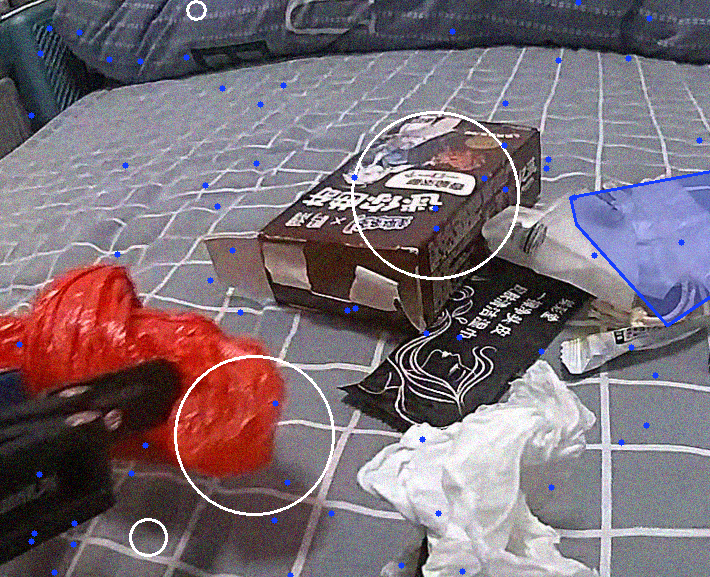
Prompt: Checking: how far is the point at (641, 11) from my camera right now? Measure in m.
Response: 0.641 m

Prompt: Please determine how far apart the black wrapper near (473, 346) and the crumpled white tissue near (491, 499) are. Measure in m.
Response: 0.147 m

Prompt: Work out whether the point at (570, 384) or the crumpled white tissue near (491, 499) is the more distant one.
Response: The point at (570, 384)

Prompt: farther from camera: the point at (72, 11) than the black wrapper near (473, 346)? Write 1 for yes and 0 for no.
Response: 1

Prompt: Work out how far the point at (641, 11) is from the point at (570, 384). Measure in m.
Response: 0.648 m

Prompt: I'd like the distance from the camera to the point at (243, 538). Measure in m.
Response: 0.189 m

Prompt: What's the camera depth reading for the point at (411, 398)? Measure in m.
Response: 0.228 m

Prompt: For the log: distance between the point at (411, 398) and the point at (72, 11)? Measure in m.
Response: 1.099 m

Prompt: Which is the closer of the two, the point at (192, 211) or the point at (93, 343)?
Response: The point at (93, 343)

